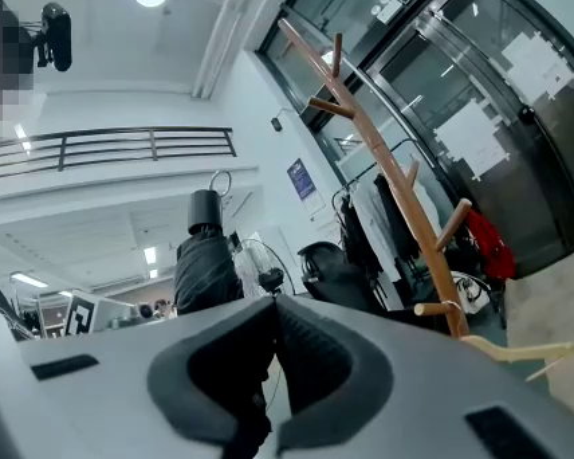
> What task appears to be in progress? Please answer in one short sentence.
The robot appears to be handling a folded umbrella near a coat stand, possibly to hang it up.
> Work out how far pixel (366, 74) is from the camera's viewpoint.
Roughly 1.61 m from the viewpoint.
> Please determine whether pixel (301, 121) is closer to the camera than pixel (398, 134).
no
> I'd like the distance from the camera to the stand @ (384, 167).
Around 0.32 m.
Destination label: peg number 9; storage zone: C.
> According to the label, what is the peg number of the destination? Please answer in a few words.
Peg number 9
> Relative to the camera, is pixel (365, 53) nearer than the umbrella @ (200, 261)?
no
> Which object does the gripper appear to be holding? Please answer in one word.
Umbrella
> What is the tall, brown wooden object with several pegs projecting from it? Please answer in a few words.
A wooden coat stand
